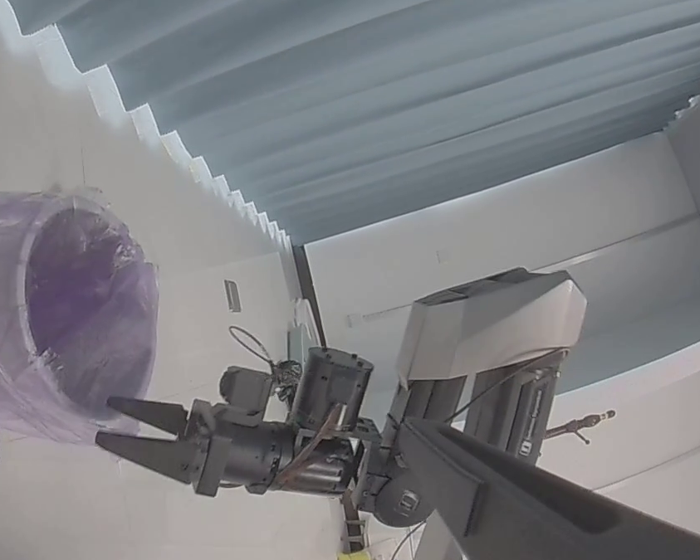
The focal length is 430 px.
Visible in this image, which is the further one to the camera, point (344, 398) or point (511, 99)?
point (511, 99)

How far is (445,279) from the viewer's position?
297.7cm

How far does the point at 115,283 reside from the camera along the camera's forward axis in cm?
43.4

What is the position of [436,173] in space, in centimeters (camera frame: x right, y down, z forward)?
(47.1, -54.5, 231.6)

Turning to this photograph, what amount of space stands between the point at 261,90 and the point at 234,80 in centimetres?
8.1

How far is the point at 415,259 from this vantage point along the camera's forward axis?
2.980 m

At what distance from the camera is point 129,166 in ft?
3.112

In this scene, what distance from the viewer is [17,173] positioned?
0.543 meters

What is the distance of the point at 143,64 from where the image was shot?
85.8cm

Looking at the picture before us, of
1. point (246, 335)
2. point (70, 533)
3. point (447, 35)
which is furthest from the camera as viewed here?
point (246, 335)

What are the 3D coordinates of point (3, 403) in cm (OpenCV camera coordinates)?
(-26.4, 11.2, 26.4)

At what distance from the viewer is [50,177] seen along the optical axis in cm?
63.2

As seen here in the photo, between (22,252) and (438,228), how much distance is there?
2846 millimetres

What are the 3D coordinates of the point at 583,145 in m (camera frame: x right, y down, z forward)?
(1.482, -0.760, 2.599)

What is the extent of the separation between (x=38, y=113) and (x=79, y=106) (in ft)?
0.542

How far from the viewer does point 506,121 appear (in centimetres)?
189.6

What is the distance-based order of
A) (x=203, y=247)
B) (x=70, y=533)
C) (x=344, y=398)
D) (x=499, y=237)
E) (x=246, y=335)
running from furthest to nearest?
(x=499, y=237) → (x=246, y=335) → (x=203, y=247) → (x=70, y=533) → (x=344, y=398)

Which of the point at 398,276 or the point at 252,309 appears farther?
the point at 398,276

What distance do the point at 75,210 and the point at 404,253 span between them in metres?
2.696

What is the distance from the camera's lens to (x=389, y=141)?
1.743 metres

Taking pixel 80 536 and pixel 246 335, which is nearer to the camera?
pixel 80 536

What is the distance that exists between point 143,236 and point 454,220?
2358mm

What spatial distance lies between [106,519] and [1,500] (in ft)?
0.786
